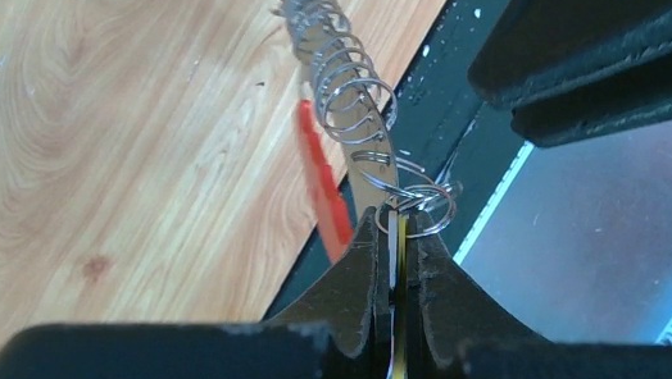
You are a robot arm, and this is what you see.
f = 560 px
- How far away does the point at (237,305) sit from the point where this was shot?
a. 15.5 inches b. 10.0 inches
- a
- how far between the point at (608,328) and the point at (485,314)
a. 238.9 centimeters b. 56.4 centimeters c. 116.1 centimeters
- b
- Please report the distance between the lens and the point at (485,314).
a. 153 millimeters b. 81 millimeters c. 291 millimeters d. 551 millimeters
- b
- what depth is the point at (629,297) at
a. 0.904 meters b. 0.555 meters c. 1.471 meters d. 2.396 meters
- b
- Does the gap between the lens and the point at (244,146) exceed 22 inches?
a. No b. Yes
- a
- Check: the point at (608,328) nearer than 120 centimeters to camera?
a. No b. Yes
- b
